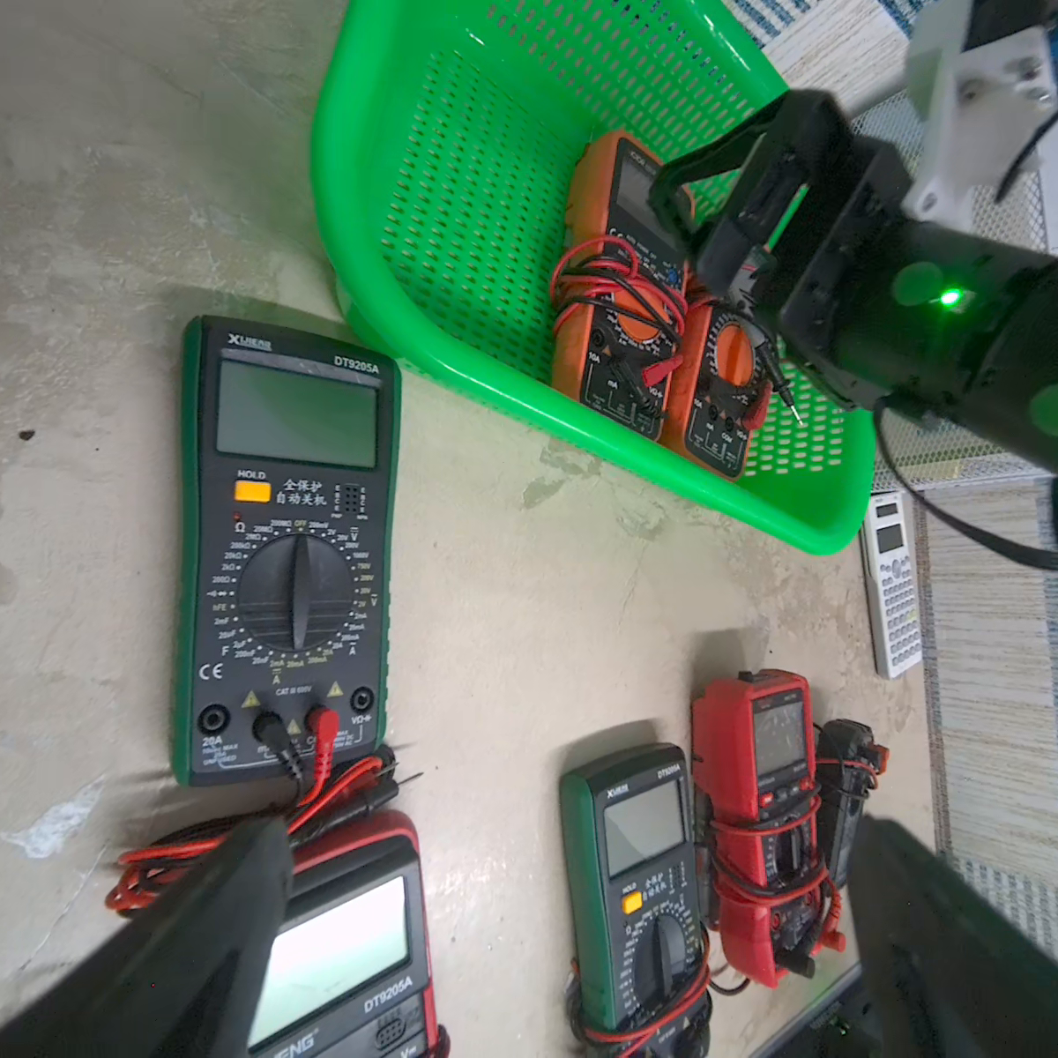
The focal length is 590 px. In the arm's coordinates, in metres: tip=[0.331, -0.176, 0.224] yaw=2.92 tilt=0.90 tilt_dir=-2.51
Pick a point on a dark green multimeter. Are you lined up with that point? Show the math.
Dark green multimeter: at (284, 549)
Spot straight below the gripper: (281, 715)
Gap right in the picture ≈ -0.004 m
Gap up in the picture ≈ 0.060 m
Picture right, in the arm's axes = (cos(yaw), sin(yaw)) = (cos(2.92), sin(2.92)) = (-0.976, 0.220)
Picture up, in the arm's axes = (-sin(yaw), cos(yaw)) = (-0.220, -0.976)
Move = gap right * picture right + gap up * picture up = -0.004 * (-0.976, 0.220) + 0.060 * (-0.220, -0.976) = (-0.009, -0.059) m
Target = tip + move = (0.331, -0.176) + (-0.009, -0.059) = (0.322, -0.235) m
Length of the move = sqrt((-0.009)^2 + (-0.059)^2) = 0.060 m
Lined up (within 0.02 m)? 0.060 >= 0.02, so no
